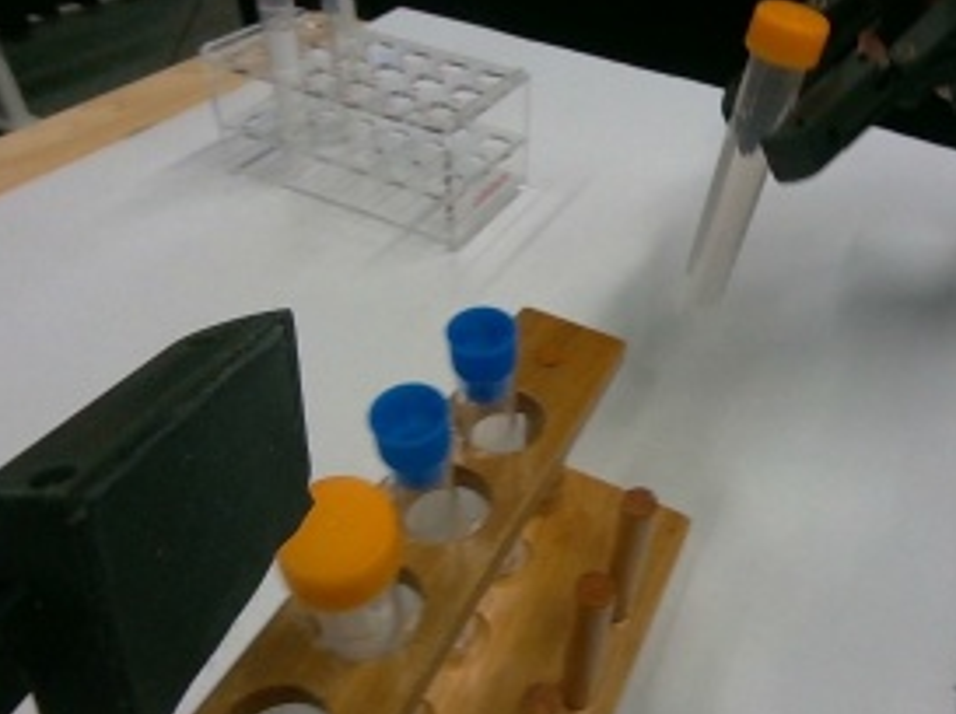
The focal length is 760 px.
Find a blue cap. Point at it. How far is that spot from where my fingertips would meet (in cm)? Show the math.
Where the fingertips would meet: pixel (656, 366), depth: about 11.4 cm
Blue cap: pixel (407, 411), depth: about 15.6 cm
Forward = object depth - fingertip depth = 15.6 - 11.4 = 4.2 cm
Right of the fingertips: about -4.7 cm
Down from the fingertips: about 1.2 cm
Distance = sqrt(forward^2 + right^2 + down^2) = sqrt(4.2^2 + (-4.7)^2 + 1.2^2) = 6.4 cm
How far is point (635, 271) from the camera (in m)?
0.40
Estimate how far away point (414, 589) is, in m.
0.17
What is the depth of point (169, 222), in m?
0.40
